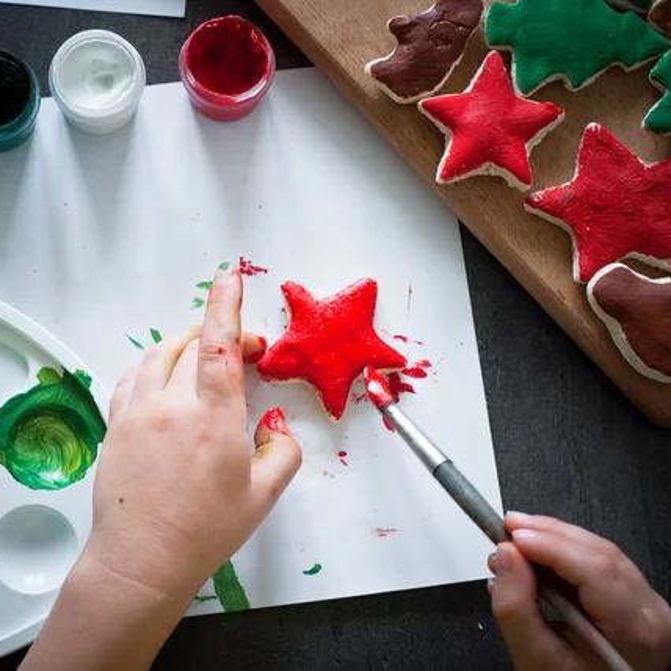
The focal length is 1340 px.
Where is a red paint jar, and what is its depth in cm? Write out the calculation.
Pixel: (226, 68)
Edge pixels: (221, 119), (231, 16)
Size in the image = √((231 − 221)² + (119 − 16)²) = 103 px
True size ≈ 4.1 cm
Distance = focal length × true size ÷ size in the image = 1340 × 4.1 ÷ 103 = 53.3 cm
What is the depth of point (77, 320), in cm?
53.1
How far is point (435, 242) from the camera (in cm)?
54.5
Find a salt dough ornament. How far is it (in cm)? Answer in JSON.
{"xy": [621, 207], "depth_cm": 52.6}
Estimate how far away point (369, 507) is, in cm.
52.7
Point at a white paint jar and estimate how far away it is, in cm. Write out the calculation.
Pixel: (97, 80)
Edge pixels: (90, 30), (104, 134)
Size in the image = √((104 − 90)² + (134 − 30)²) = 105 px
True size ≈ 4.2 cm
Distance = focal length × true size ÷ size in the image = 1340 × 4.2 ÷ 105 = 53.6 cm
